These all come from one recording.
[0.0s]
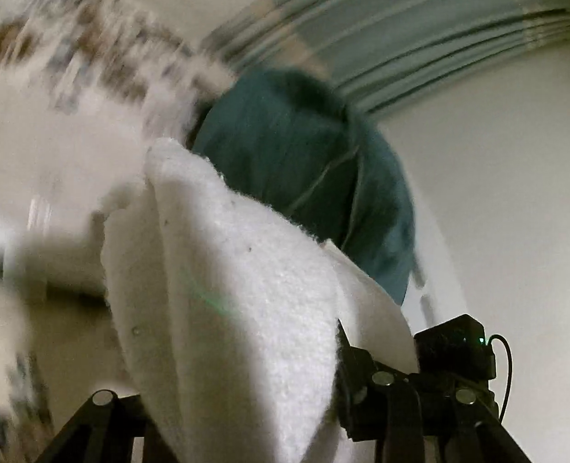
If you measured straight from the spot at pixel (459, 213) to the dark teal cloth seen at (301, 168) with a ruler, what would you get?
Approximately 0.778m.
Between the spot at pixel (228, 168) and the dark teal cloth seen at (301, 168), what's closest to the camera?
It looks like the spot at pixel (228, 168) is nearer.
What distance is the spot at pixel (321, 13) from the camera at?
The depth is 0.994m.
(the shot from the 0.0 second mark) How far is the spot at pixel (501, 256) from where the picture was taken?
I'd estimate 0.872m.
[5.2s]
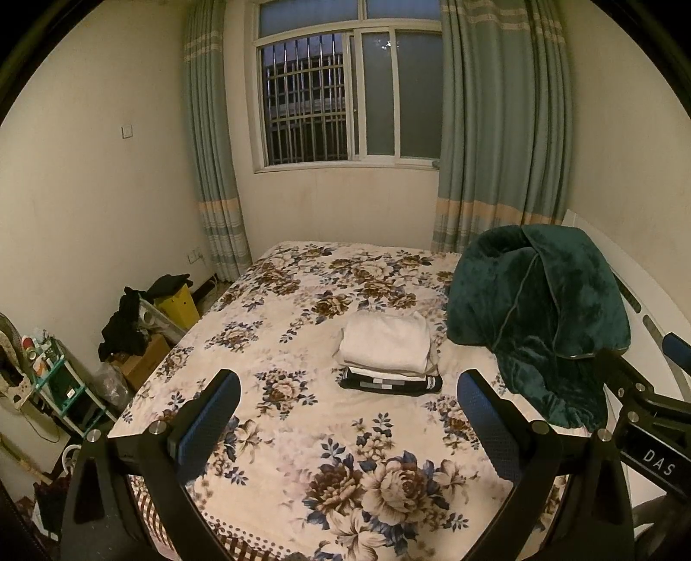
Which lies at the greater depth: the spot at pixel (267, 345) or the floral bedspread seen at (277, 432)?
It would be the spot at pixel (267, 345).
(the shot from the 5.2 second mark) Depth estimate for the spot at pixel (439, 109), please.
It's roughly 1.369m from the lens.
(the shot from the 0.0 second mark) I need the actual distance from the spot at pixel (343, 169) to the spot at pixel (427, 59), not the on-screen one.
Straight line: 1.001m.
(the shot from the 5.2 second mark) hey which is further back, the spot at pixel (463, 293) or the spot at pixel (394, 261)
The spot at pixel (394, 261) sits farther back.
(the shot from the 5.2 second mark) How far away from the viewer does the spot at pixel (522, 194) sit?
It's 1.326m away.
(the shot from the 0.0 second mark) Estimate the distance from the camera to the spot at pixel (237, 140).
Maybe 0.604m.
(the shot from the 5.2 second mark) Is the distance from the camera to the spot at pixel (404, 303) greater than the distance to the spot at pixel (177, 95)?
No.
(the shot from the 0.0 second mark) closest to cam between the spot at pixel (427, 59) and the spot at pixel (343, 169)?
The spot at pixel (343, 169), by the look of it.
